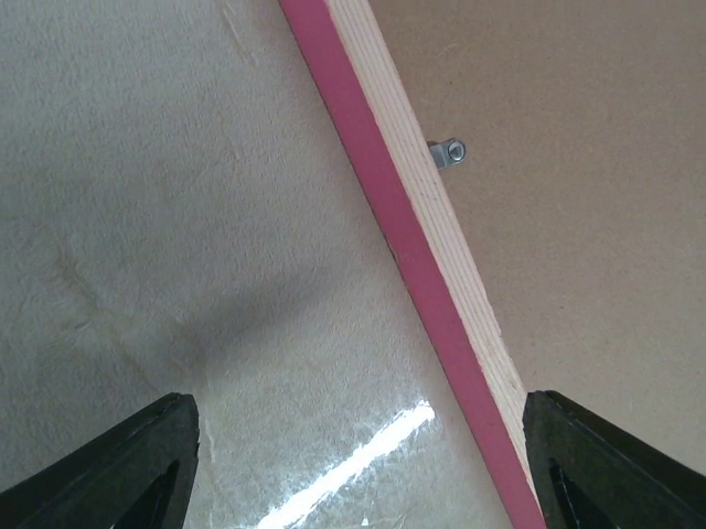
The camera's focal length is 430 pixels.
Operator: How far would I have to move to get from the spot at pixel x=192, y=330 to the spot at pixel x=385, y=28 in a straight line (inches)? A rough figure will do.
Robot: 5 in
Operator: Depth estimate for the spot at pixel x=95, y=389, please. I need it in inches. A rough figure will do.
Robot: 4 in
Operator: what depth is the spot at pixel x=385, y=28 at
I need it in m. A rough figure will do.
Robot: 0.14 m
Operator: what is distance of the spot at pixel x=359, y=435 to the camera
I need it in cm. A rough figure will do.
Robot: 13 cm
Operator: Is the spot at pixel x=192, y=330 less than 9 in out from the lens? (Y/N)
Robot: Y
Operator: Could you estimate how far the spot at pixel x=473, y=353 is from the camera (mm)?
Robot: 136 mm
